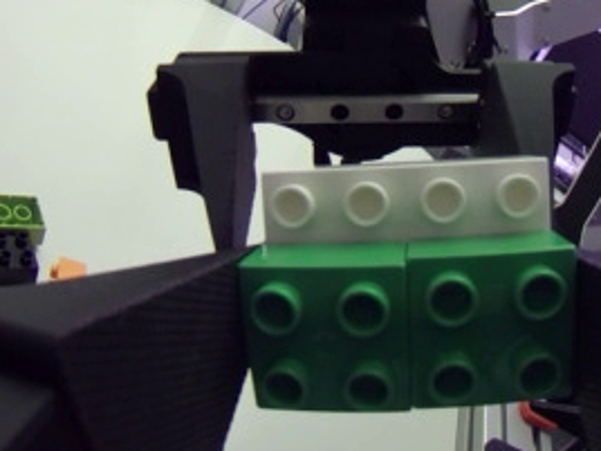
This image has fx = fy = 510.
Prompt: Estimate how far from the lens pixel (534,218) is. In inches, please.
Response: 4.2 inches

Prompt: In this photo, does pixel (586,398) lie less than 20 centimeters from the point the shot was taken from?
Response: yes

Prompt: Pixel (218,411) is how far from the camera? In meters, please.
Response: 0.097 meters

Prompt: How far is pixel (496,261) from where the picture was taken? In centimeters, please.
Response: 9.4 centimeters

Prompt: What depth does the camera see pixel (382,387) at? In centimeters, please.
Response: 10.4 centimeters

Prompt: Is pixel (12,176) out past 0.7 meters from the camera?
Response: no

